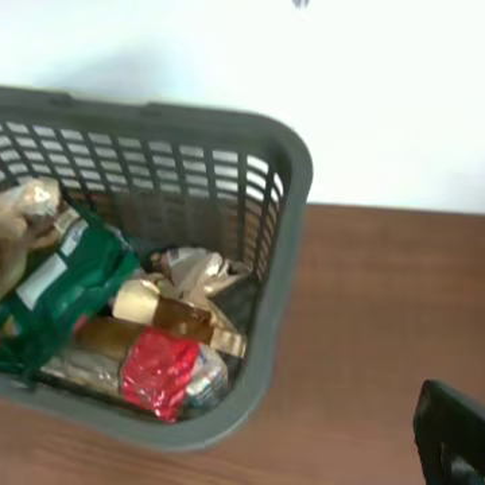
from the fingertips, is the shiny red packet at (165, 354) under 0.2m away
Return a boolean. Answer: false
from the fingertips, is the container at (191, 175) under 0.69m away
Return a boolean. Answer: true
